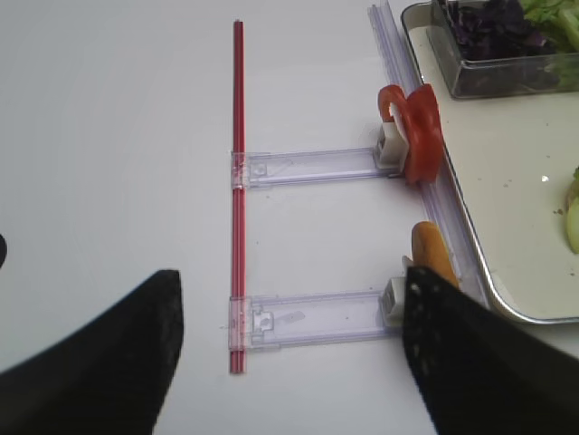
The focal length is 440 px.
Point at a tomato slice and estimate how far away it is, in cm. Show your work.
Position in the image: (417, 109)
Edge pixels: (406, 98), (423, 181)
Apparent size = sqrt((423 - 406)**2 + (181 - 98)**2) = 85 px
Real size ~ 7.2 cm
Depth = focal length * real size / apparent size = 440 * 7.2 / 85 = 37.3 cm
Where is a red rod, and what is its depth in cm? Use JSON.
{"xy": [238, 262], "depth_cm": 35.8}
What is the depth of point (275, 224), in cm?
37.7
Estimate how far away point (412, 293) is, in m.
0.101
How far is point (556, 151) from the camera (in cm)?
40.6
